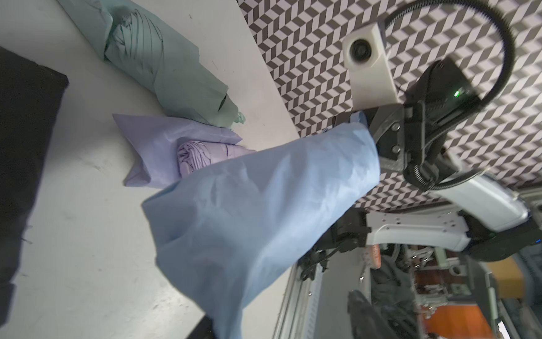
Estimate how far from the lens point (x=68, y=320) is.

approx. 16 cm

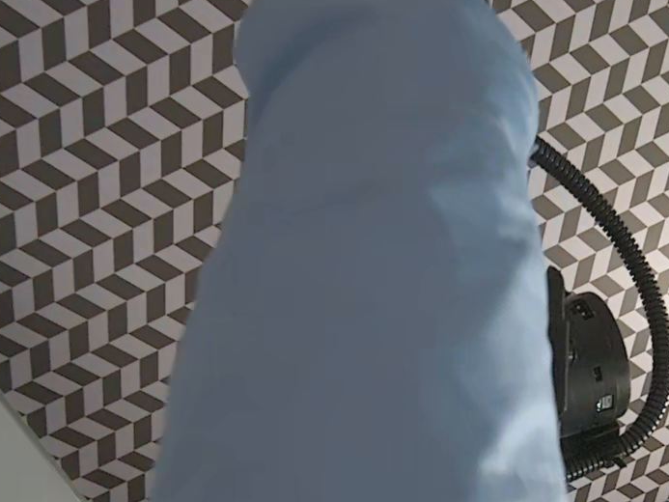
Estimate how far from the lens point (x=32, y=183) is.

approx. 63 cm

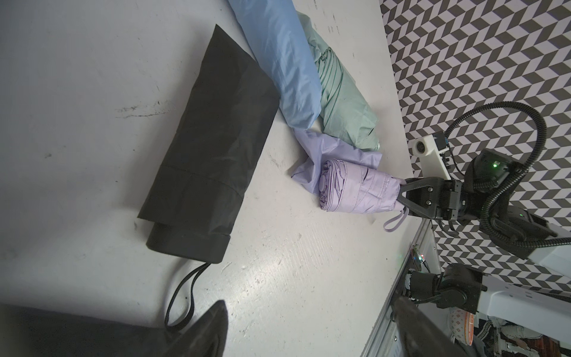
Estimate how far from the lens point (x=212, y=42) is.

approx. 17 cm

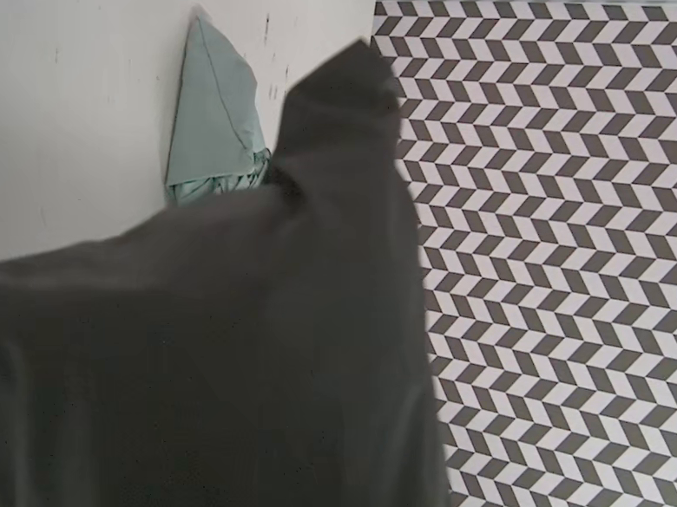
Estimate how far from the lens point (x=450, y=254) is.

approx. 76 cm

